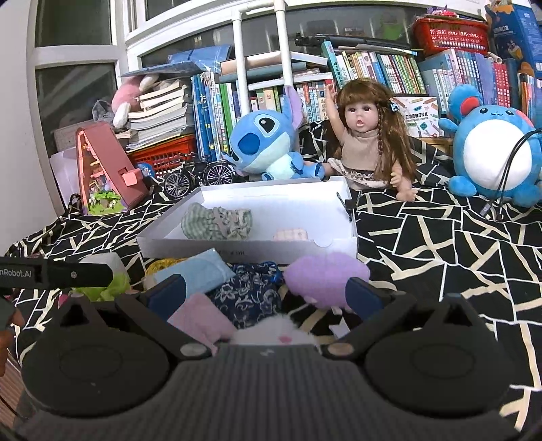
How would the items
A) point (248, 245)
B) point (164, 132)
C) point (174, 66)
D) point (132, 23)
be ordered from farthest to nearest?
point (132, 23)
point (164, 132)
point (174, 66)
point (248, 245)

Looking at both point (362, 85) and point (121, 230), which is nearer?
point (362, 85)

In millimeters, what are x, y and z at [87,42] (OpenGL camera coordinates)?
(-643, 619, -554)

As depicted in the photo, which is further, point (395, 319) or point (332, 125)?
point (332, 125)

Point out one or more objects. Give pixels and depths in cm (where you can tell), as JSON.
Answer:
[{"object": "cable", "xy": [503, 178]}, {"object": "white box", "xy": [237, 246], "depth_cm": 28.5}]

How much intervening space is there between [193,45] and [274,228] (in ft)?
2.46

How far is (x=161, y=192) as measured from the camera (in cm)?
63.7

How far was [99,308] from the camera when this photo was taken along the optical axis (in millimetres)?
69

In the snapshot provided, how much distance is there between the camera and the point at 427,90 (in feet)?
1.53

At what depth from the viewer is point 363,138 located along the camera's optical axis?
433 millimetres

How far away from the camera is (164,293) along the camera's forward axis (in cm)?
9.8

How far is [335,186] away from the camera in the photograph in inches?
17.60

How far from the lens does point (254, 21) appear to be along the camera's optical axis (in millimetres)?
665

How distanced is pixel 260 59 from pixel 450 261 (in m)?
0.57

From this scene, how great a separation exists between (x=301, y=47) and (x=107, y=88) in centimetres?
69.7

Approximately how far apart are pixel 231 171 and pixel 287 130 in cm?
18.0

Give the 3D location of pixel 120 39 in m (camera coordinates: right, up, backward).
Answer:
(-0.573, 0.686, -0.671)

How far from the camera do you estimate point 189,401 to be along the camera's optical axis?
0.04 m
